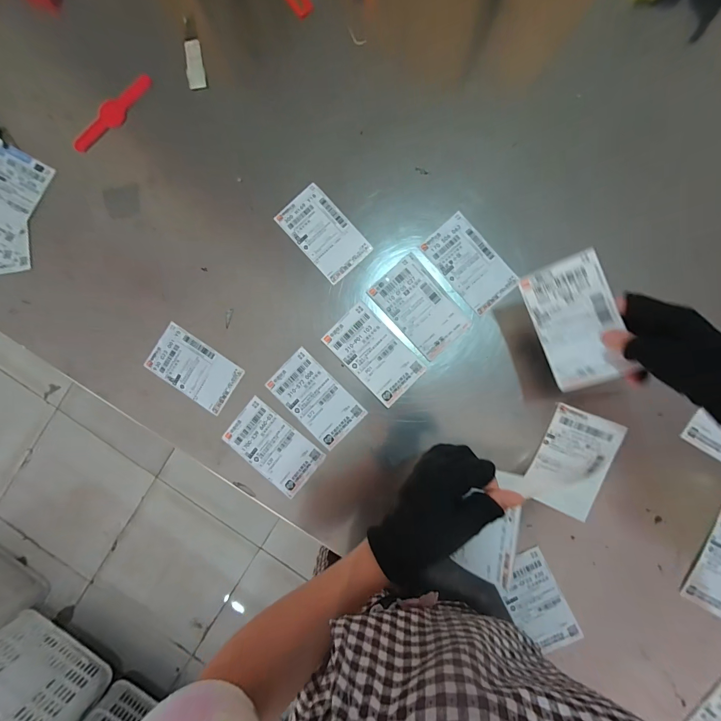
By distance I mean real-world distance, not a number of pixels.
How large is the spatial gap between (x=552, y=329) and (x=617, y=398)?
166 millimetres

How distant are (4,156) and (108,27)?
0.272m

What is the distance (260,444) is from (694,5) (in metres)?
0.867

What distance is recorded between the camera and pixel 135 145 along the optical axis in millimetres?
490

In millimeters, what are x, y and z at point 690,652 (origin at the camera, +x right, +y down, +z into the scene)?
(422, 372, 404)

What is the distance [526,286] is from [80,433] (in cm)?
163.8

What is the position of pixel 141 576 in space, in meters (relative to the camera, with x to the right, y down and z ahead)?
(-0.822, 0.816, 1.266)

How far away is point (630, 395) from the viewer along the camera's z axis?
0.423m

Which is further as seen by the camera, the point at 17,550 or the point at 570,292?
the point at 17,550

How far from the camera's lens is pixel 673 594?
410 mm

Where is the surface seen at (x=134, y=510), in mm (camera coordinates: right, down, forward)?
(-855, 570, 1280)

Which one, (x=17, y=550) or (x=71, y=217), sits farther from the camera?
(x=17, y=550)

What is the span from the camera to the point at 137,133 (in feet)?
1.599

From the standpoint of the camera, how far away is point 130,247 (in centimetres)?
48.3

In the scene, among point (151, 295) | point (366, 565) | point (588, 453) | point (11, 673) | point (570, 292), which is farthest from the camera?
point (11, 673)

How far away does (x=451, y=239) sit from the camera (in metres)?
0.450

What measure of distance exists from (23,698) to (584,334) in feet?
5.401

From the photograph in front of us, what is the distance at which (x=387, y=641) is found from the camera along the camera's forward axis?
237 mm

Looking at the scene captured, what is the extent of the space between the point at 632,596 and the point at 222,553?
1.317 m

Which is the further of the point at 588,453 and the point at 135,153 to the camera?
the point at 135,153

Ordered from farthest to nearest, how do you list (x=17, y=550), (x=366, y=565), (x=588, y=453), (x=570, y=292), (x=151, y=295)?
(x=17, y=550)
(x=151, y=295)
(x=588, y=453)
(x=570, y=292)
(x=366, y=565)

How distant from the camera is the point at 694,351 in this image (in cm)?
30.8

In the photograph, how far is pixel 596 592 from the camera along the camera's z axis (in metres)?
0.420
